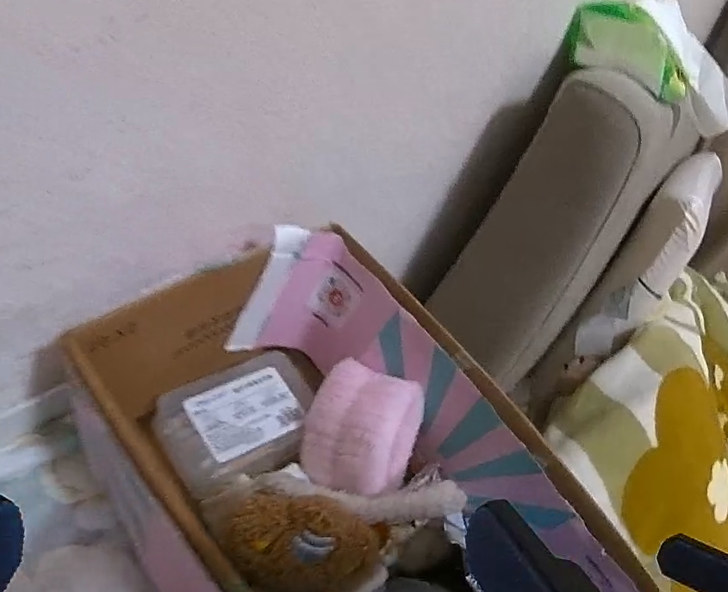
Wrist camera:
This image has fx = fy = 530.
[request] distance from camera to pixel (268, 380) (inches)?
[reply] I'd say 11.0 in.
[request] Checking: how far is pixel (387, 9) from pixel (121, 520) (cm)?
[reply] 27.8 cm or so.
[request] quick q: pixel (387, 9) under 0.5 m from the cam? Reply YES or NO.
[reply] YES.
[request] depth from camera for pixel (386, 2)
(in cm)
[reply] It's about 22.3 cm away.
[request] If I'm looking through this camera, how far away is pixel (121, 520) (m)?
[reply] The depth is 0.220 m.
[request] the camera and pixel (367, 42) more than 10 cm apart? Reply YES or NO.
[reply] YES.
